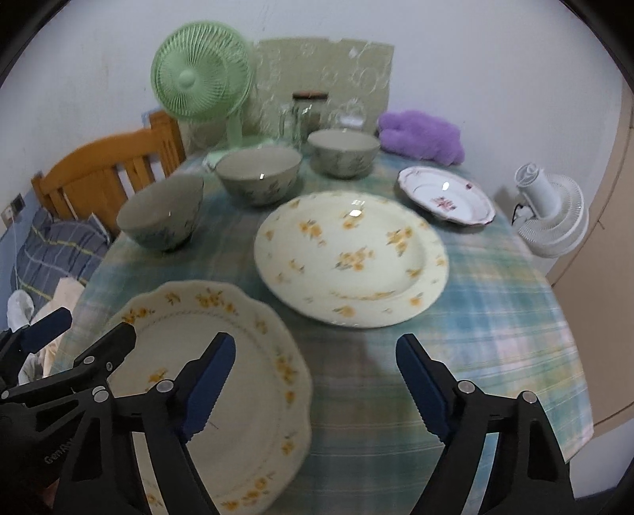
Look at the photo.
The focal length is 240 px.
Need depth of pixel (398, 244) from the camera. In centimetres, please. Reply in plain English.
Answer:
Pixel (398, 244) is at a depth of 28 centimetres.
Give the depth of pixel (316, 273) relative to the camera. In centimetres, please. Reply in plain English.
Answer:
The camera sees pixel (316, 273) at a depth of 25 centimetres.
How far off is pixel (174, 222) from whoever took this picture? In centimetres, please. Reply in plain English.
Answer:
Pixel (174, 222) sits 23 centimetres from the camera.
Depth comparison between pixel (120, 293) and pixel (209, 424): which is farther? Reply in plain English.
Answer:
Comparing how far pixel (120, 293) and pixel (209, 424) are from the camera, the farther is pixel (120, 293).
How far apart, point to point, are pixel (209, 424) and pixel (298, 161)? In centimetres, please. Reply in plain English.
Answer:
distance from pixel (209, 424) to pixel (298, 161) is roughly 33 centimetres
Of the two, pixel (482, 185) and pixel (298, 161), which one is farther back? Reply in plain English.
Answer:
Looking at pixel (482, 185) and pixel (298, 161), the one further back is pixel (482, 185).
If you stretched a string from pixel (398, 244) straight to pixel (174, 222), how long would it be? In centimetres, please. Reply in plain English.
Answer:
The segment joining pixel (398, 244) and pixel (174, 222) has a length of 26 centimetres.
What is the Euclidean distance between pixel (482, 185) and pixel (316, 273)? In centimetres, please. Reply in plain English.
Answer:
The segment joining pixel (482, 185) and pixel (316, 273) has a length of 72 centimetres.
